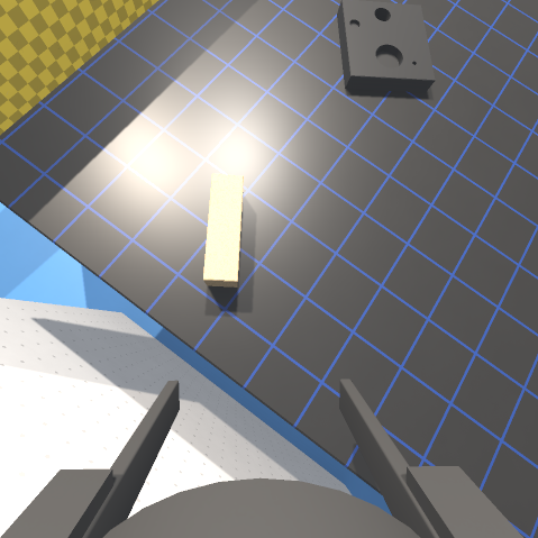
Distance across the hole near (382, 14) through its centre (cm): 1.9 centimeters
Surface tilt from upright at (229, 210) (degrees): 90 deg
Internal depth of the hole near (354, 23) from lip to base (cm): 0.3 centimeters
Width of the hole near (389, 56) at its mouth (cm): 3.1 centimeters
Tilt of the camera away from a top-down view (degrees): 14 deg
